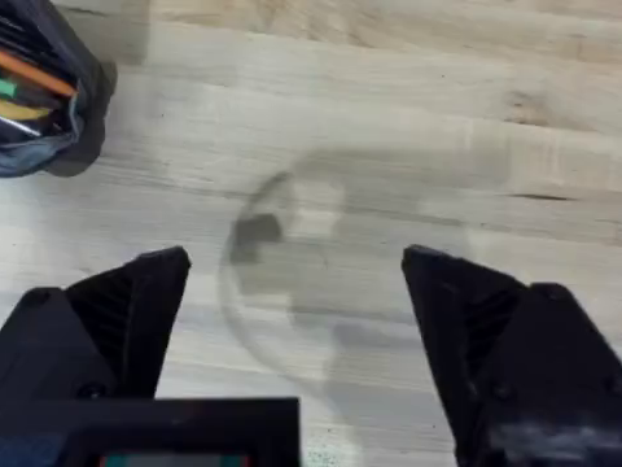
Q: Find the depth of the point at (x=553, y=279).
A: About 16.3 inches from the camera.
Q: How far are the point at (x=8, y=33) and the counter seen at (x=494, y=118) from each other?
A: I get 15.3 inches.
Q: The point at (x=126, y=21) is how far from the camera?
A: Estimated at 14.8 inches.
